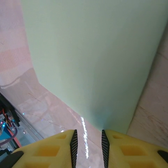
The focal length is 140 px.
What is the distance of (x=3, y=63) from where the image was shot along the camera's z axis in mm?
206

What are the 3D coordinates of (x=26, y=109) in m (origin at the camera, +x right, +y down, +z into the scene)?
(-0.098, 0.044, 0.238)

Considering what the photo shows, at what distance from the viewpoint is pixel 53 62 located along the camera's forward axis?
0.328ft

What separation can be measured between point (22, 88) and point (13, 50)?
0.204 ft

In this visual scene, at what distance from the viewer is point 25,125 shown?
0.33m

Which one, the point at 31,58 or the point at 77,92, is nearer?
the point at 77,92

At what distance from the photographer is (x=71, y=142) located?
0.07 meters

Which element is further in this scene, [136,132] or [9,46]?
[9,46]

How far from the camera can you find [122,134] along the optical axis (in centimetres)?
7.8

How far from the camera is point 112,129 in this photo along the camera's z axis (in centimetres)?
8.6

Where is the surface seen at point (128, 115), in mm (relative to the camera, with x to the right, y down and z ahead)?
(23, 16, 70)

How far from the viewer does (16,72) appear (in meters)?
0.18

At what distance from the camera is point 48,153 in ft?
0.23

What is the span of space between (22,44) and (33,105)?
0.10 meters

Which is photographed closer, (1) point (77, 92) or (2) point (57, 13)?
(2) point (57, 13)

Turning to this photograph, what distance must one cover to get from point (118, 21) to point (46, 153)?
0.229 feet

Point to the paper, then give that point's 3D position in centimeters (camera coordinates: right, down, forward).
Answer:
(96, 59), at (0.6, -1.2, 6.8)

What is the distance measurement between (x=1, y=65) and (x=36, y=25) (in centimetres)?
16.1
